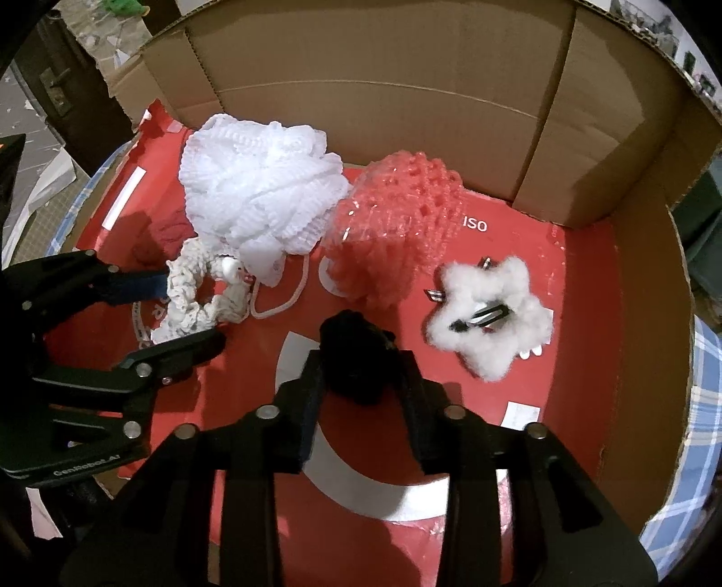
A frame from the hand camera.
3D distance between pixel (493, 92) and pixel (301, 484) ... 21.0 cm
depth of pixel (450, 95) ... 10.8 cm
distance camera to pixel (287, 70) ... 12.2 cm
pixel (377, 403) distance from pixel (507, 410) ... 6.6 cm
